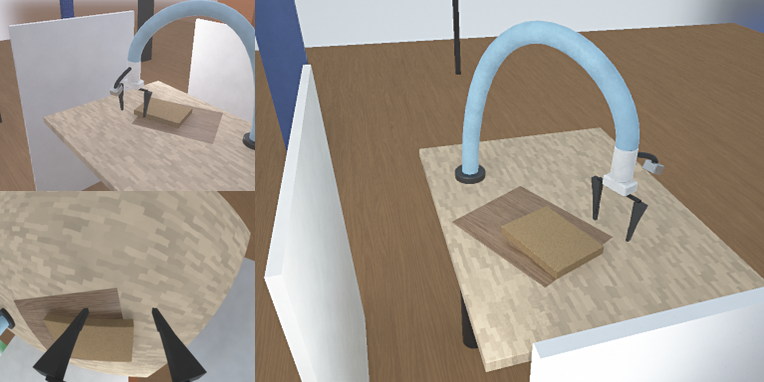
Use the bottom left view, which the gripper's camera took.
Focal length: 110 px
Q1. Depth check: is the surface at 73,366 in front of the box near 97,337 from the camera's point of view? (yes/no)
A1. no

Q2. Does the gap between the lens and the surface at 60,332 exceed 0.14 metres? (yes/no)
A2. yes

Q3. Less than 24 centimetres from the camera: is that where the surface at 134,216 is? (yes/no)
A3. yes

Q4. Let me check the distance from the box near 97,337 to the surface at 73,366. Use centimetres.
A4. Estimated: 57.5 centimetres.

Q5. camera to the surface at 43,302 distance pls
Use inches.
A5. Looks like 7.7 inches.

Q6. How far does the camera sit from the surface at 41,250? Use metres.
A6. I'd say 0.149 metres.

